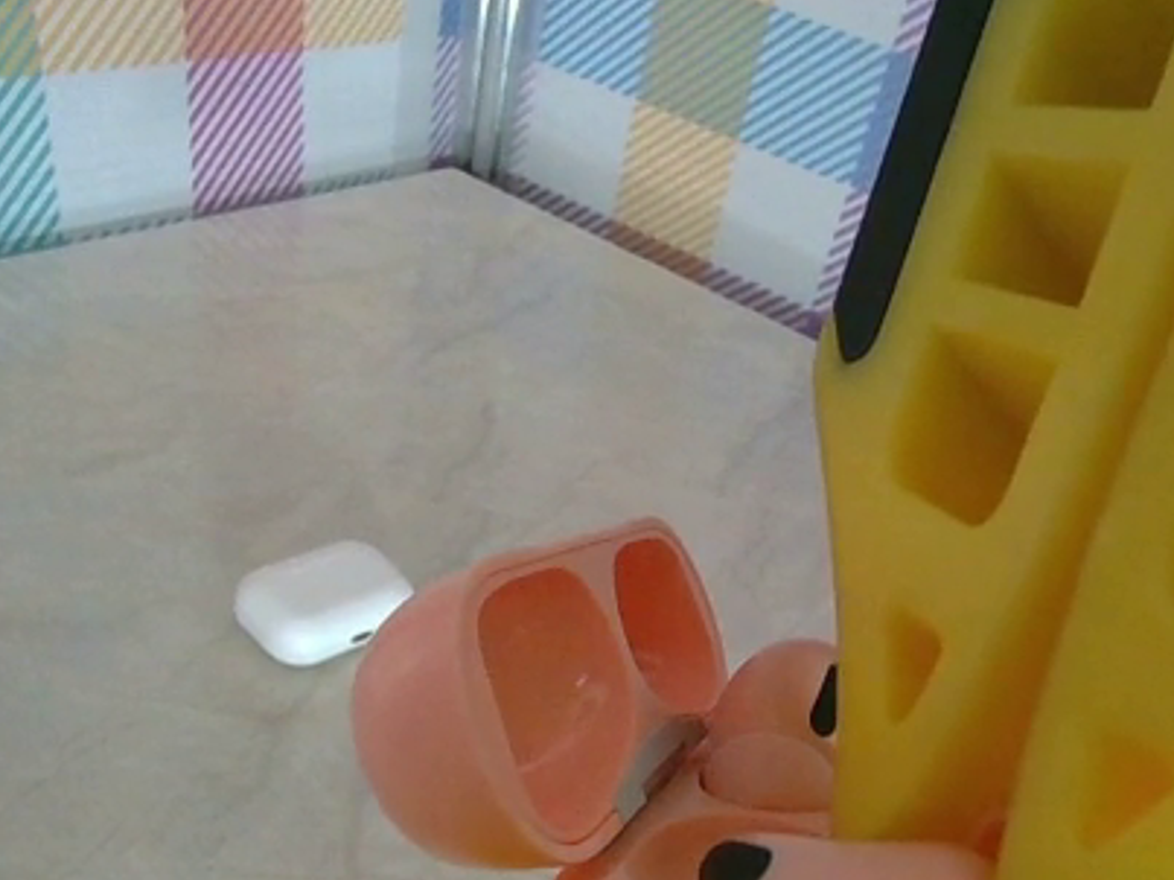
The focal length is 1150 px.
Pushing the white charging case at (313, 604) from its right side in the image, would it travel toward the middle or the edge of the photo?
the edge
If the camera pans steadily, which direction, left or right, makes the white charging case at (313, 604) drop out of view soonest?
right
